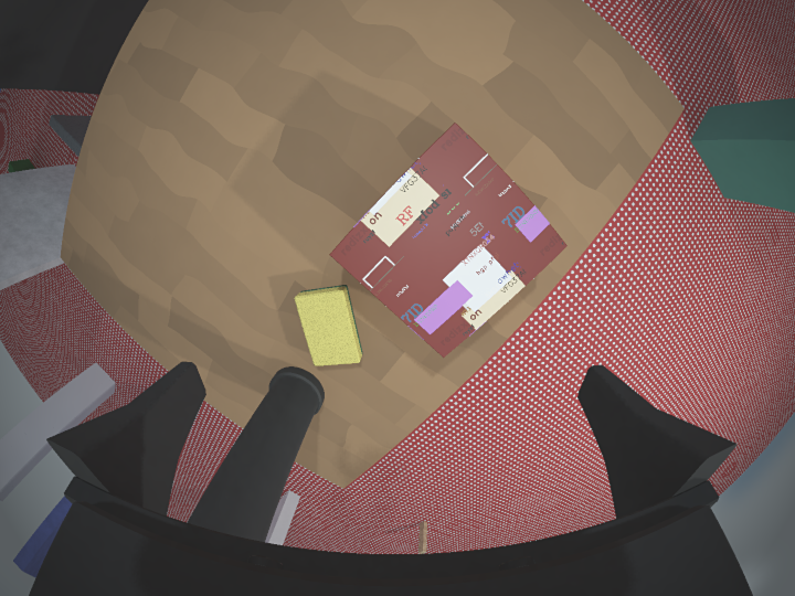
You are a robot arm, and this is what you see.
<question>How far to the left or right of where the gripper is pointing is the spot at pixel (404, 296)?</question>
<answer>right 0.4 inches</answer>
<question>I'm aiming for the box at (449, 242): left or right from here?</question>
<answer>right</answer>
<question>Is the sponge at (329, 326) at a distance of less than 30 inches from the tips of the gripper fingers? Write 1 for yes and 0 for no.</question>
<answer>1</answer>
